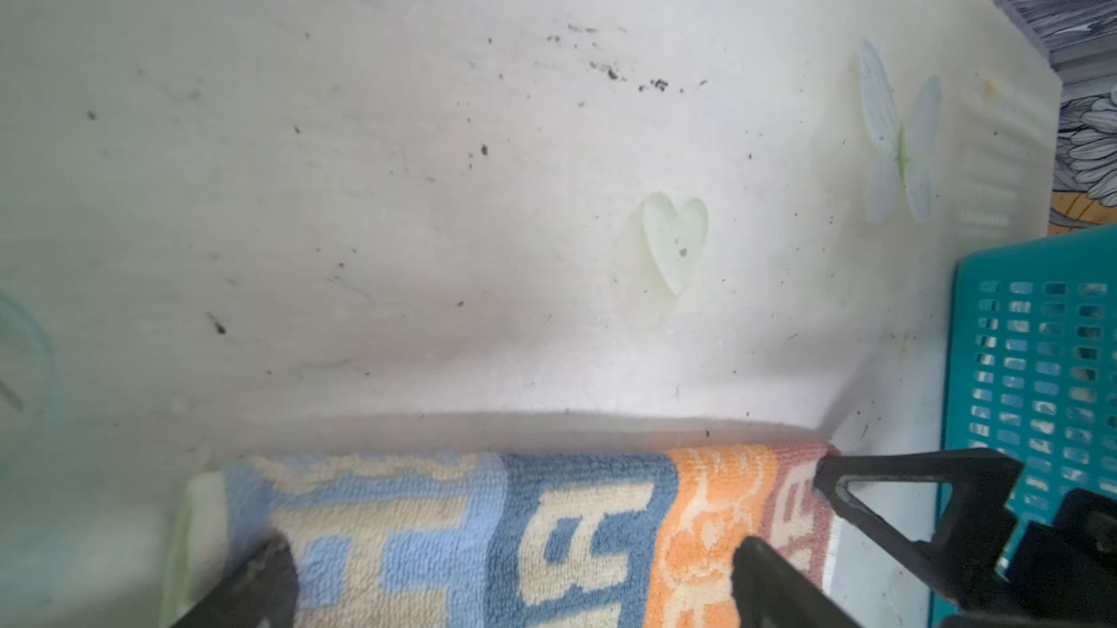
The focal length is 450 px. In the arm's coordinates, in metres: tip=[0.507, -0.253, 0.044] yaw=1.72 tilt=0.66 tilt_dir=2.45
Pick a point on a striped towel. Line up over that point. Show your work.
Striped towel: pixel (516, 588)
Where the gripper would land: (473, 530)
Offset right in the picture ≈ 0.013 m
Offset up in the picture ≈ -0.019 m
Picture right, in the arm's axes = (cos(yaw), sin(yaw)) = (cos(1.72), sin(1.72)) = (-0.149, 0.989)
Picture up, in the arm's axes = (-sin(yaw), cos(yaw)) = (-0.989, -0.149)
Move = offset right × picture right + offset up × picture up = 0.013 × (-0.149, 0.989) + (-0.019) × (-0.989, -0.149) = (0.017, 0.016) m
Goal = tip + move = (0.507, -0.253) + (0.017, 0.016) = (0.524, -0.237) m
Distance to move = √(0.017² + 0.016²) = 0.023 m
Lined up to begin with (within 0.02 m)? 0.023 ≥ 0.02, so no
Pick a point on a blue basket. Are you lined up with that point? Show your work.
Blue basket: pixel (1043, 400)
Where the gripper would land: (473, 530)
Offset right in the picture ≈ 0.344 m
Offset up in the picture ≈ -0.004 m
Picture right, in the arm's axes = (cos(yaw), sin(yaw)) = (cos(1.72), sin(1.72)) = (-0.149, 0.989)
Picture up, in the arm's axes = (-sin(yaw), cos(yaw)) = (-0.989, -0.149)
Move = offset right × picture right + offset up × picture up = 0.344 × (-0.149, 0.989) + (-0.004) × (-0.989, -0.149) = (-0.047, 0.341) m
Goal = tip + move = (0.507, -0.253) + (-0.047, 0.341) = (0.460, 0.088) m
Distance to move = √((-0.047)² + 0.341²) = 0.344 m
Lined up (within 0.02 m)? 0.344 ≥ 0.02, so no
